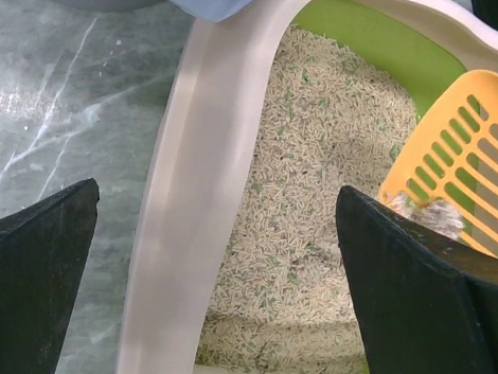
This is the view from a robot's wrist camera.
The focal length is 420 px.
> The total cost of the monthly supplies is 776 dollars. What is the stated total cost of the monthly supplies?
776 dollars
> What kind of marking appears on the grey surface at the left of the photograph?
Pale, marble-like veins
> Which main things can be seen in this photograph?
A litter box filled with pellets, a slotted orange scoop holding a clump, a grey floor and two black gripper fingers are visible.
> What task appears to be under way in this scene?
Clumps appear to be being scooped out of a litter box to clean it.
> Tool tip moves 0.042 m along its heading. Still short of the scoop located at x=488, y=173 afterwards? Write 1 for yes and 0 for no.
1
